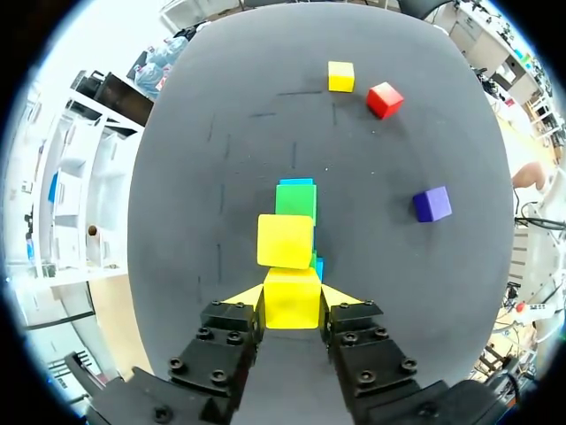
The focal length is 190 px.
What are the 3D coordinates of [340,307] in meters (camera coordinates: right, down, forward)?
(0.022, 0.041, 0.074)

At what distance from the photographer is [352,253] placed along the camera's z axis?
182mm

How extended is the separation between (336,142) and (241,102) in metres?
0.142

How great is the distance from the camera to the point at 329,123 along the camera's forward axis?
19.4cm

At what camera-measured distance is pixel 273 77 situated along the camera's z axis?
0.211 m

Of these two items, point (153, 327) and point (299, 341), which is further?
point (153, 327)

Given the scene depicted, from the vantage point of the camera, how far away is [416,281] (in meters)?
0.167

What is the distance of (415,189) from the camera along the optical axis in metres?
0.174

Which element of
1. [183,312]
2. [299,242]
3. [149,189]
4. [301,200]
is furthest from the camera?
[149,189]

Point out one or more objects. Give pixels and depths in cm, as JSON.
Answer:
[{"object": "yellow cube", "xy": [341, 77], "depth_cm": 16.6}, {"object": "purple cube", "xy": [432, 203], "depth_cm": 14.2}]

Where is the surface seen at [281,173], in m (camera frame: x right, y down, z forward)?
(-0.011, -0.046, 0.199)

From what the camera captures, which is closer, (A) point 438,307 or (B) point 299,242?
(B) point 299,242

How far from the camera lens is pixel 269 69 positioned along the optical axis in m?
0.214

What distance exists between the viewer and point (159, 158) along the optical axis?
0.233 meters

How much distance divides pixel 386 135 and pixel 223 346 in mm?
235

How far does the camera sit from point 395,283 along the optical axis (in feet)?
0.561

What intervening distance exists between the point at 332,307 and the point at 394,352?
3.6 centimetres

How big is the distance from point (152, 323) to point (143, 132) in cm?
35.6
